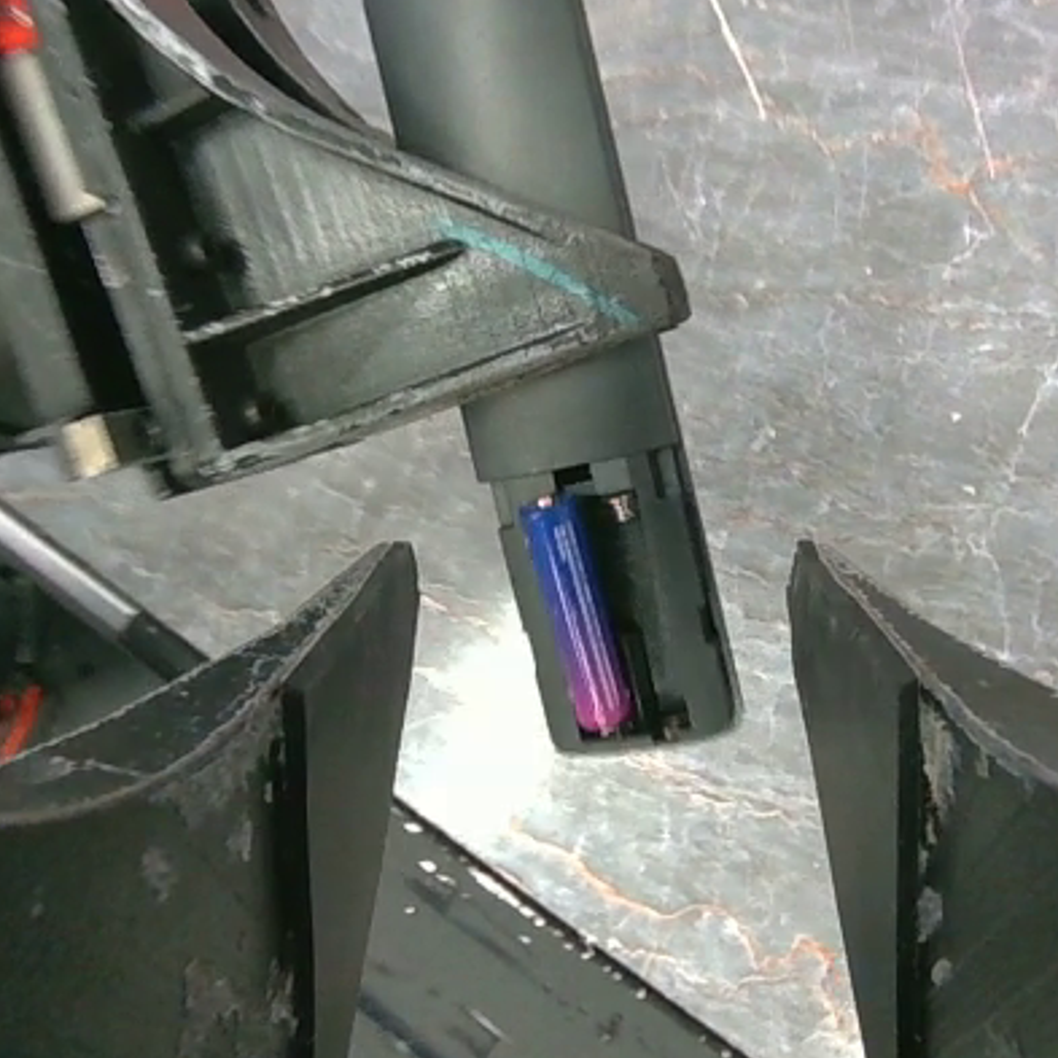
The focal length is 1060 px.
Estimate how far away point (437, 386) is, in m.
0.179
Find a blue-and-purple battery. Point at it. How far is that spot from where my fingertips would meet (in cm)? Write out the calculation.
Where the fingertips would meet: pixel (598, 572), depth ~ 14.9 cm
Blue-and-purple battery: pixel (561, 555), depth ~ 18.9 cm
Forward = object depth - fingertip depth = 18.9 - 14.9 = 4.0 cm
Right of the fingertips ~ -0.7 cm
Down from the fingertips ~ 0.2 cm
Total distance = sqrt(forward**2 + right**2 + down**2) = sqrt(4.0**2 + (-0.7)**2 + 0.2**2) = 4.1 cm
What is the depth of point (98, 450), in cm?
16.9
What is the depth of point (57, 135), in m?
0.176
